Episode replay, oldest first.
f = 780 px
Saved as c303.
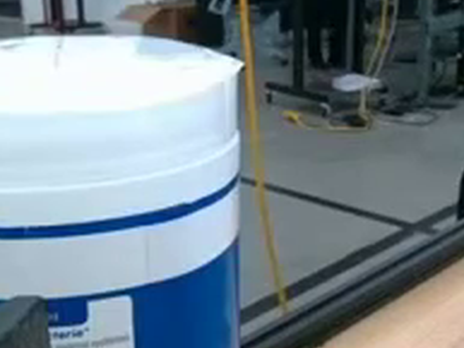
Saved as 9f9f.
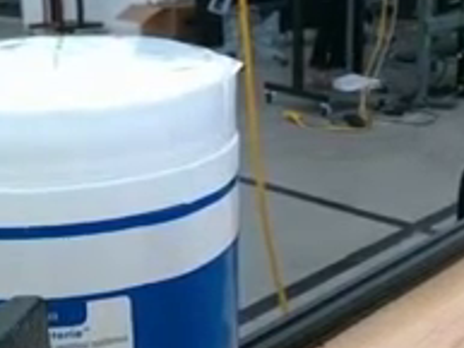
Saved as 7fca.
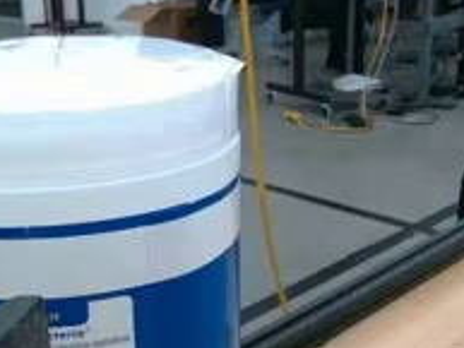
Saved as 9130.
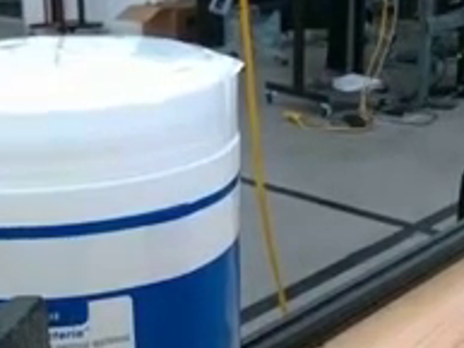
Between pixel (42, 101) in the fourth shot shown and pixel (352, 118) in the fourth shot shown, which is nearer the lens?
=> pixel (42, 101) in the fourth shot shown
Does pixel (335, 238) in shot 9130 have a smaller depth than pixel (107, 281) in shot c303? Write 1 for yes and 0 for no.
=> 0
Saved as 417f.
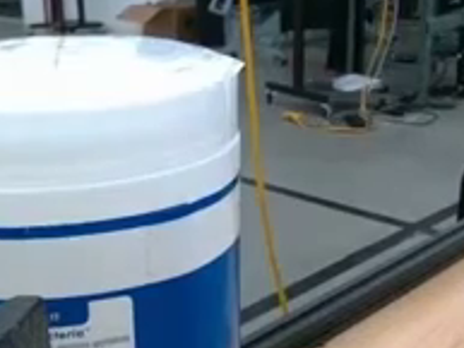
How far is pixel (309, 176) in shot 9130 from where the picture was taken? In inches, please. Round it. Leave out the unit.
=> 137
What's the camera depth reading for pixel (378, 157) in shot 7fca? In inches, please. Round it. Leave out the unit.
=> 146
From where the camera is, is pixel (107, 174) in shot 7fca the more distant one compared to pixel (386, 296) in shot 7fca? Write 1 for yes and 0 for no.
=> 0
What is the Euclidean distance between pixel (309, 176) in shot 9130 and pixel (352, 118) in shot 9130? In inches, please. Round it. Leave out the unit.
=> 40
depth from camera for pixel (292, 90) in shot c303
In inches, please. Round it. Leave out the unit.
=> 191
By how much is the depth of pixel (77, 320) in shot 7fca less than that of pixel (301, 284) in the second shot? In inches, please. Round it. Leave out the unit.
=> 88
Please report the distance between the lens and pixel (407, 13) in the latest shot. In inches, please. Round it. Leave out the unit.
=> 190
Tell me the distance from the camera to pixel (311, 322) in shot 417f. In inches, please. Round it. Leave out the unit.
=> 19
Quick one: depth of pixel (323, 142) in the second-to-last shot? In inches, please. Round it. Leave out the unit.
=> 158
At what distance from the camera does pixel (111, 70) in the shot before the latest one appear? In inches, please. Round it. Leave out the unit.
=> 8
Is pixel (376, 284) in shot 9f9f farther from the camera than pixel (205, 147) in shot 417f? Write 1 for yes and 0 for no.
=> 1
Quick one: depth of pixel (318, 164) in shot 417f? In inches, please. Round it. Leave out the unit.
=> 143
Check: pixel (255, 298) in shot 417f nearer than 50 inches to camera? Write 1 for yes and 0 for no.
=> 0
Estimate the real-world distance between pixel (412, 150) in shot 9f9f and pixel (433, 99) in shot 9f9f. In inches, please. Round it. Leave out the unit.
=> 47
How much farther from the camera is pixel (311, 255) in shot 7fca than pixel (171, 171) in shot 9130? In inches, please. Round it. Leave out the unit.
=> 96
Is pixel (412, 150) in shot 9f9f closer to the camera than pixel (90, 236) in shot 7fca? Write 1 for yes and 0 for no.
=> 0
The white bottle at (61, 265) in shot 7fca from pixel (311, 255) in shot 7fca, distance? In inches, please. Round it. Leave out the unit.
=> 98
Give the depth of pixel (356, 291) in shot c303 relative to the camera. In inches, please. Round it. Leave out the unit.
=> 20
